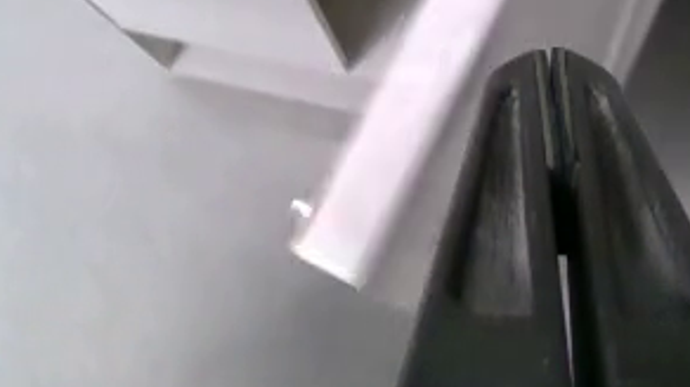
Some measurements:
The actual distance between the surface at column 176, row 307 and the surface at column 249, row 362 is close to 10.8cm.
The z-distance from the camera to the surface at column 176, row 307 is 96.9cm.
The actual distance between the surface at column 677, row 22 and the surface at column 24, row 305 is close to 87.5cm.
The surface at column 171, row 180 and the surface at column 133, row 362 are 21.3cm apart.
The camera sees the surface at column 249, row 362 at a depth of 94.6cm.
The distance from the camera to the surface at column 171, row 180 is 99.7cm.
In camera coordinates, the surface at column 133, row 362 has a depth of 97.0cm.
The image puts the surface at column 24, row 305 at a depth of 100.4cm.
